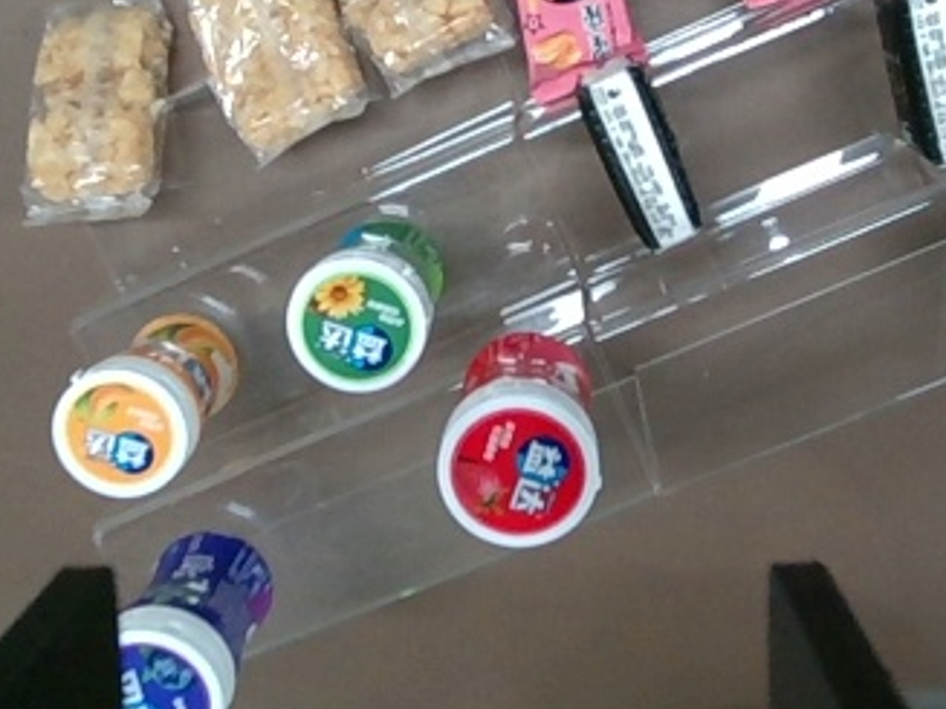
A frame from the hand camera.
Prompt: Which way would a fan aimed from the orange-lidded bottle near [137, 415] at the green gum near [363, 311] push the air, left or right as seen by the camera?
[A] left
[B] right
Response: [B] right

Prompt: Should a gripper that must stay clear of the green gum near [363, 311] avoid moving right from the orange-lidded bottle near [137, 415], as seen by the camera?
[A] no
[B] yes
Response: [B] yes

